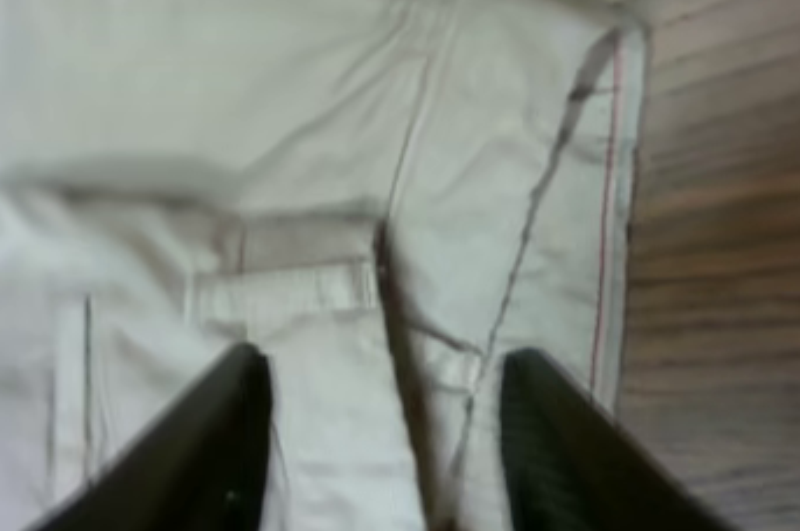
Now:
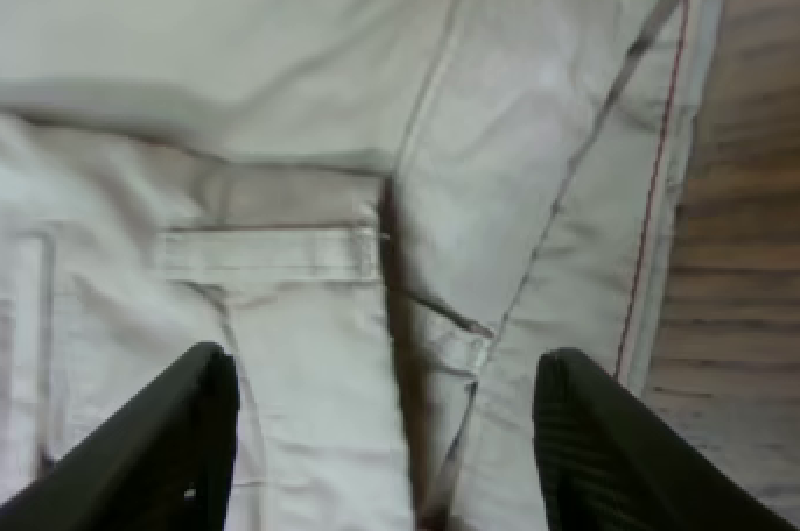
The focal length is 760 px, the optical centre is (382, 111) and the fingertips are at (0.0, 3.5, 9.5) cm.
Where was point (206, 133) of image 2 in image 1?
[222, 195]
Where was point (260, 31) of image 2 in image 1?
[263, 104]
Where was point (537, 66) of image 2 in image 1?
[498, 115]
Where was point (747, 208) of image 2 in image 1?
[689, 222]
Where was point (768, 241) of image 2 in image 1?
[710, 250]
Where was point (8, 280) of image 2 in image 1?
[51, 338]
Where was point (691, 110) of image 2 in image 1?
[630, 144]
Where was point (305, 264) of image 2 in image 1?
[315, 298]
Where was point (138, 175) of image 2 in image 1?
[165, 235]
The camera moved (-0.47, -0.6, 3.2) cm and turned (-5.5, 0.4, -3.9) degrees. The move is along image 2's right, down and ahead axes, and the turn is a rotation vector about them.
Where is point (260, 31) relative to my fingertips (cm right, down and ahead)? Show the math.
Same point in image 1: (263, 104)
Lens distortion: small
Without the rotation = (263, 104) rotated by (5.5, -0.4, 3.9) degrees = (260, 22)
Shift in y = 22 - 31 = -9 px, too small to triangulate
Depth ≈ 21.2 cm
Right of the camera = (x - centre x) · depth / focal length = (260 - 382) · 21.2 / 760 = -3.4 cm
Down from the camera = (y - centre y) · depth / focal length = (31 - 111) · 21.2 / 760 = -2.2 cm
From the fingertips = (right, down, depth) - fingertips = (-3.4, -2.2, 21.2) - (0.0, 3.5, 9.5) = (-3.4, -5.7, 11.7) cm
Between the fingers? no
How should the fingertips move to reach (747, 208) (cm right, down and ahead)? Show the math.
Same point in image 1: (689, 222)
Lens distortion: small
Without the rotation = (689, 222) rotated by (5.5, -0.4, 3.9) degrees = (674, 168)
Shift in x = 674 - 747 = -73 px
Pixels from centre = 674 - 382 = 292 px
Depth = (focal length · move right - pixels from centre · move ahead) / shift = (760 · (-0.47) - 292 · 3.2) / (-73) = (-357.2 - 934.4) / (-73) = -1291.6 / (-73) = 17.7 cm
Right of the camera = (x - centre x) · depth / focal length = (747 - 382) · 17.7 / 760 = 8.5 cm
Down from the camera = (y - centre y) · depth / focal length = (208 - 111) · 17.7 / 760 = 2.3 cm
From the fingertips = (right, down, depth) - fingertips = (8.5, 2.3, 17.7) - (0.0, 3.5, 9.5) = (8.5, -1.2, 8.2) cm
Between the fingers? no
